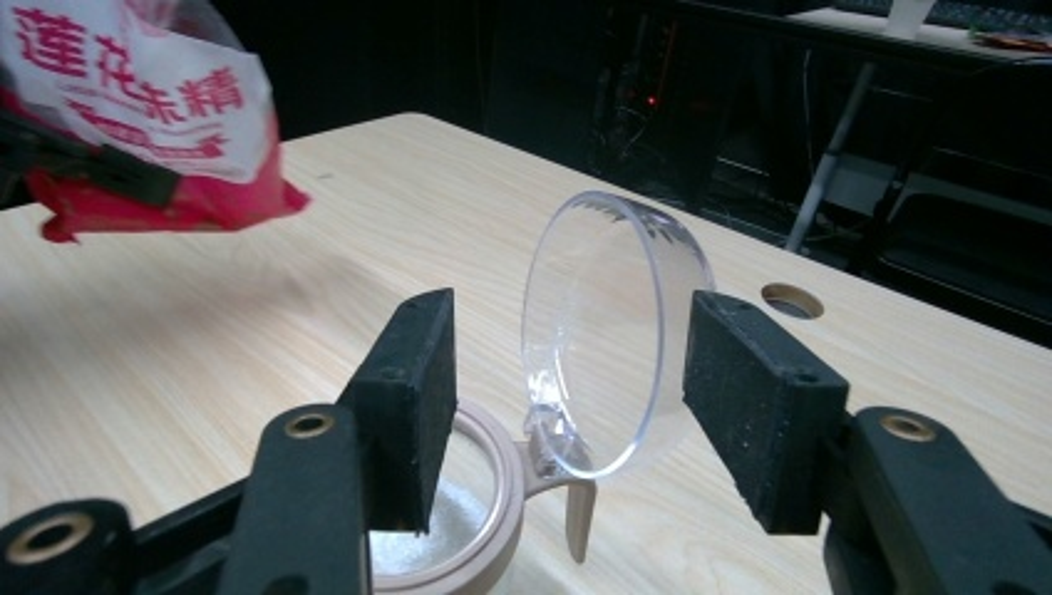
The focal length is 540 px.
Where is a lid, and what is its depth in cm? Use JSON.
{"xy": [619, 268], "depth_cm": 17.3}
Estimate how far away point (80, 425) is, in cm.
28.4
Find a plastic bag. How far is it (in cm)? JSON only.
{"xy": [130, 73], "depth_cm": 24.9}
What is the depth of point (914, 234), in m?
0.997
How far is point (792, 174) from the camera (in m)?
1.820
